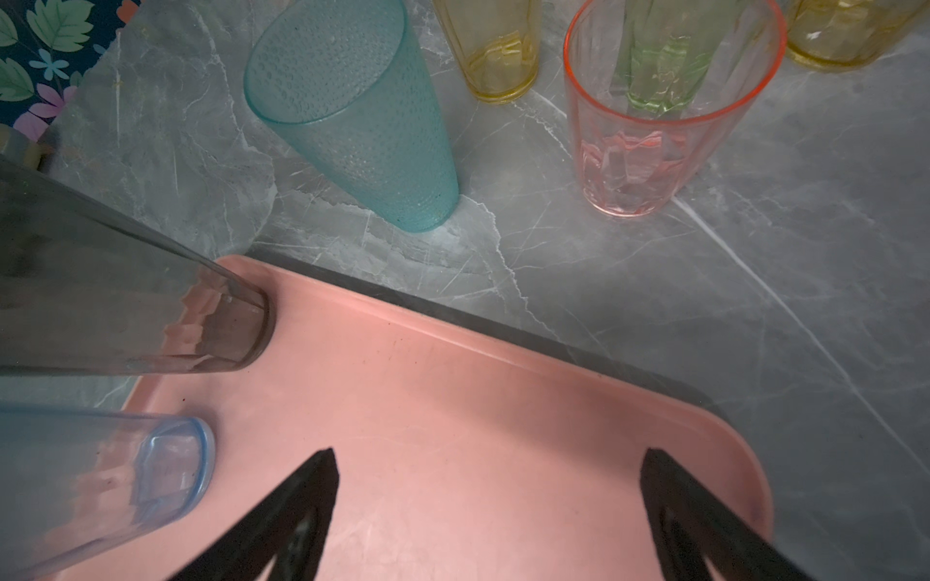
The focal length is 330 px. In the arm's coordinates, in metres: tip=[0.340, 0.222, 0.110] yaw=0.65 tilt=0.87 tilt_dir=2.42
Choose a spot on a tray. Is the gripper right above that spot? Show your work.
Tray: pixel (488, 444)
Spot straight below the gripper: (521, 445)
Offset right in the image ≈ -0.018 m
Offset up in the image ≈ 0.000 m
Image right, in the arm's axes = (cos(yaw), sin(yaw)) = (cos(0.65), sin(0.65)) = (0.796, 0.605)
Image up, in the arm's axes = (-sin(yaw), cos(yaw)) = (-0.605, 0.796)
Move = offset right × image right + offset up × image up = -0.018 × (0.796, 0.605) + 0.000 × (-0.605, 0.796) = (-0.014, -0.011) m
Target = tip + move = (0.340, 0.222) + (-0.014, -0.011) = (0.326, 0.211) m
Distance to move = √((-0.014)² + (-0.011)²) = 0.018 m
Lined up (within 0.02 m)? 0.018 < 0.02, so yes
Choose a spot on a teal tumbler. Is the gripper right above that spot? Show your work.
Teal tumbler: pixel (382, 152)
Spot straight below the gripper: (521, 445)
Offset right in the image ≈ -0.048 m
Offset up in the image ≈ 0.122 m
Image right, in the arm's axes = (cos(yaw), sin(yaw)) = (cos(0.65), sin(0.65)) = (0.796, 0.605)
Image up, in the arm's axes = (-sin(yaw), cos(yaw)) = (-0.605, 0.796)
Move = offset right × image right + offset up × image up = -0.048 × (0.796, 0.605) + 0.122 × (-0.605, 0.796) = (-0.112, 0.068) m
Target = tip + move = (0.340, 0.222) + (-0.112, 0.068) = (0.228, 0.290) m
Distance to move = √((-0.112)² + 0.068²) = 0.131 m
Lined up (within 0.02 m)? 0.131 ≥ 0.02, so no
